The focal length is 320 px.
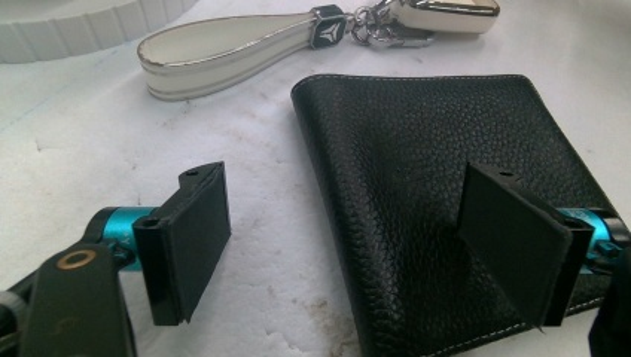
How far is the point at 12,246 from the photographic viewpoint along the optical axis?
3.51 inches

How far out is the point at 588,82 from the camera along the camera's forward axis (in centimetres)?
19.1

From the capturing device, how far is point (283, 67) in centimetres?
14.4

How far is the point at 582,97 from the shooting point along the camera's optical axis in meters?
0.18

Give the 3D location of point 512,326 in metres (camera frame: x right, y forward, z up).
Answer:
(0.056, 0.091, -0.042)

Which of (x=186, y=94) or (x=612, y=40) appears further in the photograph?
(x=612, y=40)

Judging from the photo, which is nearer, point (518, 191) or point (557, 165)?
point (518, 191)

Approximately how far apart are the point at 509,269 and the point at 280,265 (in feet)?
0.21

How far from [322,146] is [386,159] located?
0.072 feet

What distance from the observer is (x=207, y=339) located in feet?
0.29

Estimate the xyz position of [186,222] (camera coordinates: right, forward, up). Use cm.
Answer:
(-2.6, 6.6, -0.9)

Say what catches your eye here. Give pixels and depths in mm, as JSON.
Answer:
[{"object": "black pebbled wallet", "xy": [438, 201], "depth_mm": 106}]

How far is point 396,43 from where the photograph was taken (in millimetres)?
165

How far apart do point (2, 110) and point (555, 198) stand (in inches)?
7.31

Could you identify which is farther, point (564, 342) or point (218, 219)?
point (564, 342)

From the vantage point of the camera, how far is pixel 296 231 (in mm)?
109

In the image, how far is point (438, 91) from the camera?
5.18 inches

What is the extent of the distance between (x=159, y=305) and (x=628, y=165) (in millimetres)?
215
